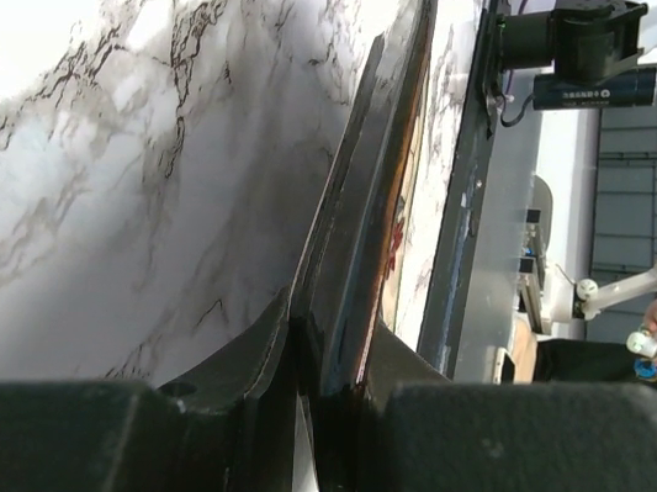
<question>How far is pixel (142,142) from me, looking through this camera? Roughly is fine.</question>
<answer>15 centimeters</answer>
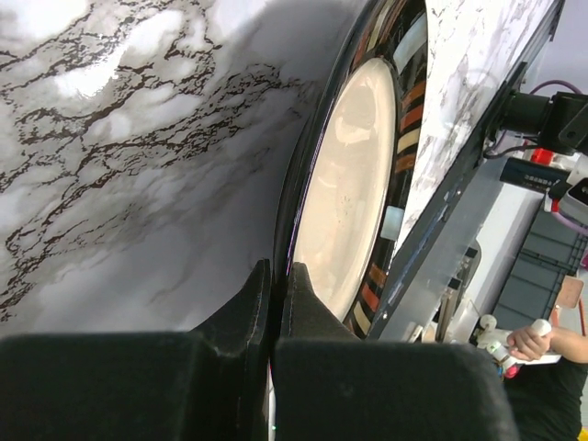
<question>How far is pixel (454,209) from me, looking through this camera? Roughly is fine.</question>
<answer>61 centimeters</answer>
